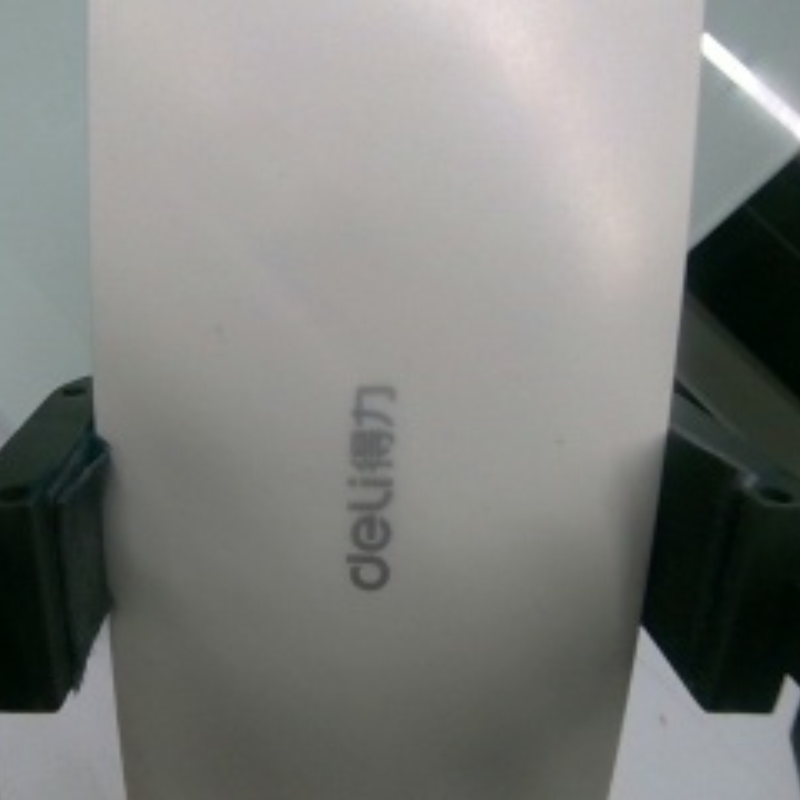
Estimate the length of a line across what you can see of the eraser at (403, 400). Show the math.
True span ~ 6.3 cm
Edge pixels: (98, 400), (668, 400)
Span in the image = 668 - 98 = 570 px
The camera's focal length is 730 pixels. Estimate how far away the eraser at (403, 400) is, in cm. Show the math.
Depth = focal length * true span / span in the image = 730 * 6.3 / 570 = 8.1 cm
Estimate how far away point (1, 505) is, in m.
0.07
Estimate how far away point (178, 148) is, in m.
0.07
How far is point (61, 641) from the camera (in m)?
0.07
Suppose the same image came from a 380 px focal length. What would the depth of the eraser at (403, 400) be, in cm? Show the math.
Depth = focal length * true span / span in the image = 380 * 6.3 / 570 = 4.2 cm
